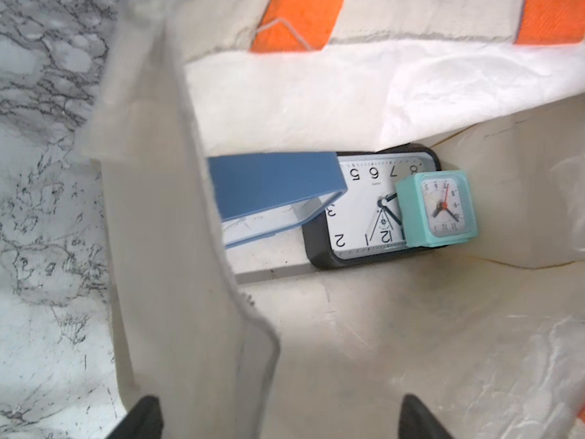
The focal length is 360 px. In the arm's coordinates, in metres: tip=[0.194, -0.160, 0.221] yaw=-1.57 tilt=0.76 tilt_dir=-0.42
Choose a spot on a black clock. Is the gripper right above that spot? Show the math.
Black clock: pixel (364, 214)
Where the gripper would land: (178, 332)
Error right in the image ≈ 0.159 m
Error up in the image ≈ 0.096 m
Image right, in the arm's axes = (cos(yaw), sin(yaw)) = (cos(-1.57), sin(-1.57)) = (0.001, -1.000)
Image up, in the arm's axes = (-sin(yaw), cos(yaw)) = (1.000, 0.001)
Move = error right · image right + error up · image up = 0.159 · (0.001, -1.000) + 0.096 · (1.000, 0.001) = (0.096, -0.159) m
Target = tip + move = (0.194, -0.160) + (0.096, -0.159) = (0.290, -0.319) m
Distance to move = √(0.096² + (-0.159)²) = 0.186 m
Lined up (within 0.02 m)? 0.186 ≥ 0.02, so no
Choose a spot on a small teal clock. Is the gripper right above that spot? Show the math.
Small teal clock: pixel (437, 210)
Where the gripper would land: (178, 332)
Error right in the image ≈ 0.209 m
Error up in the image ≈ 0.097 m
Image right, in the arm's axes = (cos(yaw), sin(yaw)) = (cos(-1.57), sin(-1.57)) = (0.001, -1.000)
Image up, in the arm's axes = (-sin(yaw), cos(yaw)) = (1.000, 0.001)
Move = error right · image right + error up · image up = 0.209 · (0.001, -1.000) + 0.097 · (1.000, 0.001) = (0.097, -0.209) m
Target = tip + move = (0.194, -0.160) + (0.097, -0.209) = (0.291, -0.369) m
Distance to move = √(0.097² + (-0.209)²) = 0.230 m
Lined up (within 0.02 m)? 0.230 ≥ 0.02, so no
